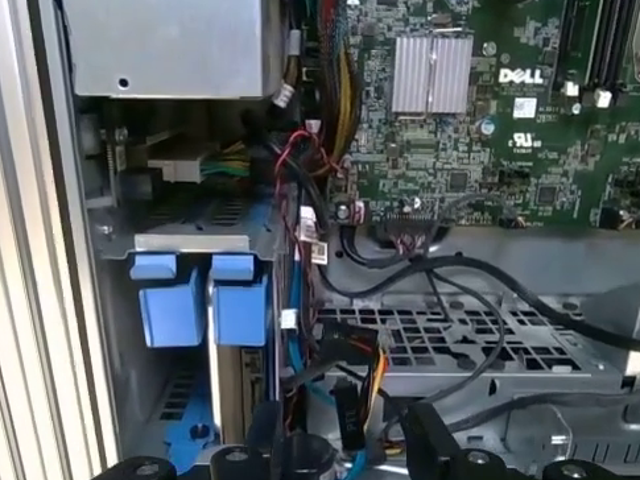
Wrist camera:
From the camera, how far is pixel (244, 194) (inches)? Depth: 10.8 inches.
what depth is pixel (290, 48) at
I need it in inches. Somewhere near 12.1 inches.
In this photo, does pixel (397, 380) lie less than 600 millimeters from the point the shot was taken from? yes
